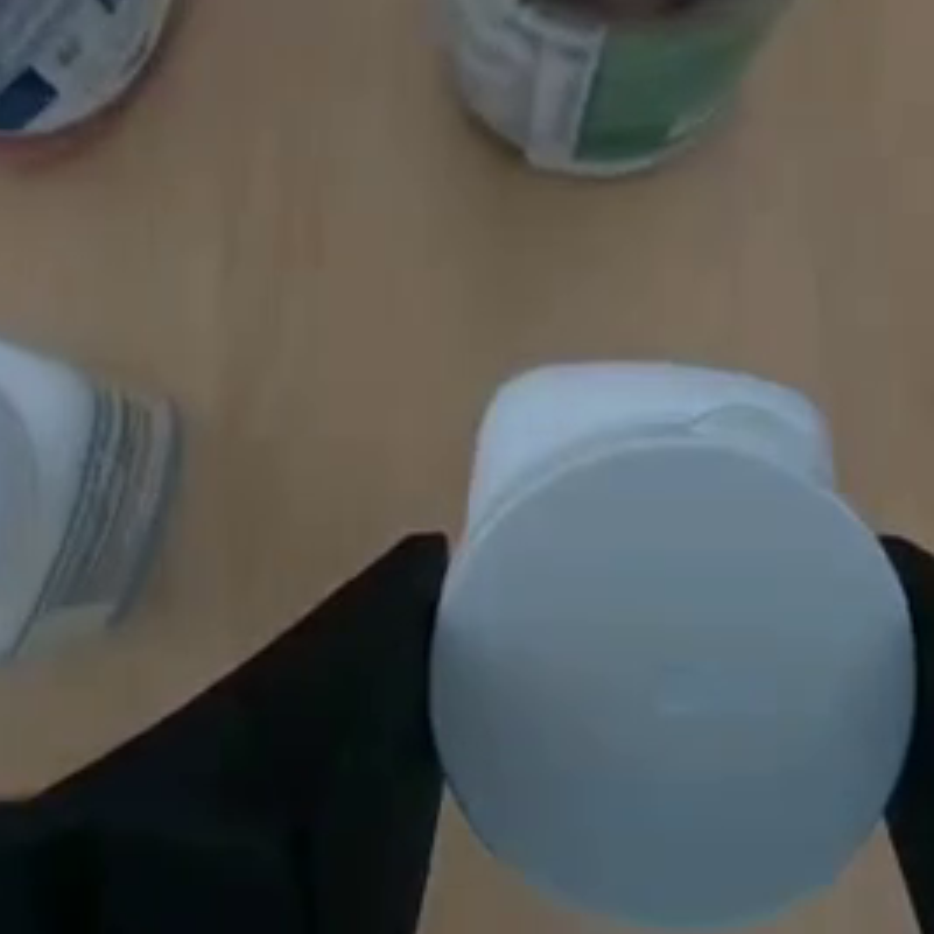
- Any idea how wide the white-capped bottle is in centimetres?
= 3.8
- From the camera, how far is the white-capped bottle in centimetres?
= 9.2
